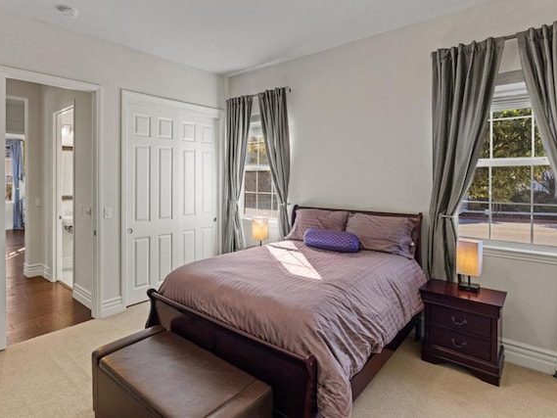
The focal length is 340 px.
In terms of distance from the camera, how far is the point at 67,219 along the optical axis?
5.29m

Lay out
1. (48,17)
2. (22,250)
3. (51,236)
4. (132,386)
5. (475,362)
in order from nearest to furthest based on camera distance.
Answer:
(132,386), (475,362), (48,17), (51,236), (22,250)

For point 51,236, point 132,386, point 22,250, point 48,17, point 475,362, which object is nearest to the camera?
point 132,386

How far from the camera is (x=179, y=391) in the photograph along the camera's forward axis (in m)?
1.64

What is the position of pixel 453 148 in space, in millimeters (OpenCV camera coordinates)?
(1454, -503, 2816)

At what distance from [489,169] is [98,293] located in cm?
393

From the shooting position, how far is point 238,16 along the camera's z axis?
3.05 meters

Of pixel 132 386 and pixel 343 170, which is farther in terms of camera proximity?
pixel 343 170

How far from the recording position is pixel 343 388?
1.63 metres

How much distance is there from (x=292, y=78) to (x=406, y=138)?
1.63 metres

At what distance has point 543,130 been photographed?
2447 mm

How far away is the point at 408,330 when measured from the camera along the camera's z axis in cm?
292

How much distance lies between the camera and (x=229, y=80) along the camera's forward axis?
4.82 m

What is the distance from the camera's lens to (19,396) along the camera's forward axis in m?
2.30

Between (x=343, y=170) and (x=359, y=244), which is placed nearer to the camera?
(x=359, y=244)

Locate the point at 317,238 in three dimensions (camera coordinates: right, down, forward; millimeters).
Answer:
(369, 275, 3210)

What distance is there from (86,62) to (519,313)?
177 inches

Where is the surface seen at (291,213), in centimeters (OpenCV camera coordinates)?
(16, 6, 416)

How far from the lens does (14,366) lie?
2662 mm

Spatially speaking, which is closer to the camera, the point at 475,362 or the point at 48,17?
the point at 475,362

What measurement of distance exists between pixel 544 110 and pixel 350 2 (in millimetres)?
1682

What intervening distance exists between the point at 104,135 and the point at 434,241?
133 inches

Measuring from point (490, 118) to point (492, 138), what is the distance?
0.54 feet
